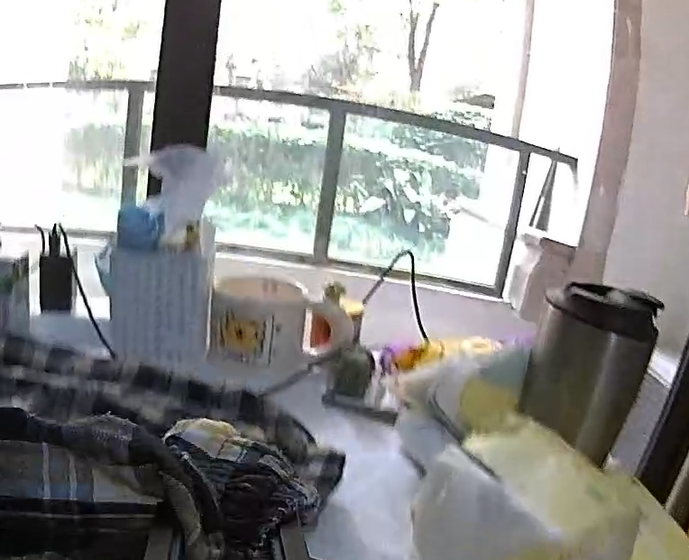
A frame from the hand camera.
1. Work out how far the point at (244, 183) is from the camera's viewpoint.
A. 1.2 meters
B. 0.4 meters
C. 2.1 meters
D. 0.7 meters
C
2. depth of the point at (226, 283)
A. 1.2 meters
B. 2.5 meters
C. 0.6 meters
C
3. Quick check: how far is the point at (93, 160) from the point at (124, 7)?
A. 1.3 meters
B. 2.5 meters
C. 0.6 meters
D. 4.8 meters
C
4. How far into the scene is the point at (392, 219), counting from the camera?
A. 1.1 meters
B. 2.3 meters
B
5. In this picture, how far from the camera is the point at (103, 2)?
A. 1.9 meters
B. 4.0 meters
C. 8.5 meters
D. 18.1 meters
A
